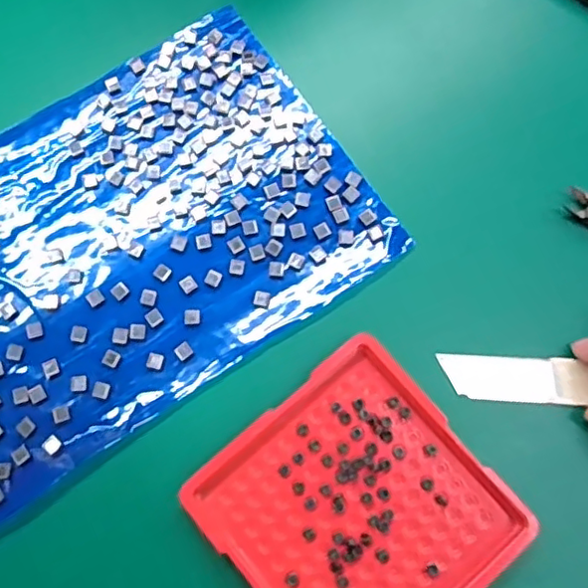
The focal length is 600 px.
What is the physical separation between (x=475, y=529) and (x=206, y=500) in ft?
0.35

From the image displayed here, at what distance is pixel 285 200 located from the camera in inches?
10.76

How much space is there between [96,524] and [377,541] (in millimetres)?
111

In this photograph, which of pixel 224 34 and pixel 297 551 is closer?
pixel 297 551

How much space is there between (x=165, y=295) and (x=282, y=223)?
2.39 inches

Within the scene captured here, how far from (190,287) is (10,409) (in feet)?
0.30

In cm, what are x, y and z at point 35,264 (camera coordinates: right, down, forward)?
(-11.6, -1.3, 26.0)

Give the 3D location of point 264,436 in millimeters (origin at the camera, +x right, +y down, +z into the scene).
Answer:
(-13, 57, 245)

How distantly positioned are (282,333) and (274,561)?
0.09 metres

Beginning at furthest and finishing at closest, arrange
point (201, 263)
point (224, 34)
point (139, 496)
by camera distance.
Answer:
point (224, 34)
point (201, 263)
point (139, 496)

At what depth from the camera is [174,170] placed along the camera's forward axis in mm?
274

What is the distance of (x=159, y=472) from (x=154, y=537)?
0.97 inches

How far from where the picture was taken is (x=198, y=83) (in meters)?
0.28

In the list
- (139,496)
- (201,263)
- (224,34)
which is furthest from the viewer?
(224,34)

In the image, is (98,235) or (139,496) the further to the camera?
(98,235)

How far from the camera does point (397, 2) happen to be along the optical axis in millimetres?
331

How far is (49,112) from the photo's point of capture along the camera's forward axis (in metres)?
0.28

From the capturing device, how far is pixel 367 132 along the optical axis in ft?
1.14

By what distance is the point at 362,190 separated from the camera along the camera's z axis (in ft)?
0.91

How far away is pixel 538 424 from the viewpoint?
25.8 centimetres

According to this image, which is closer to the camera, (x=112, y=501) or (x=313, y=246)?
(x=112, y=501)

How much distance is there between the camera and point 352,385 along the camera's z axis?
0.26 metres

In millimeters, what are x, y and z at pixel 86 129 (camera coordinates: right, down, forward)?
(-99, -77, 275)
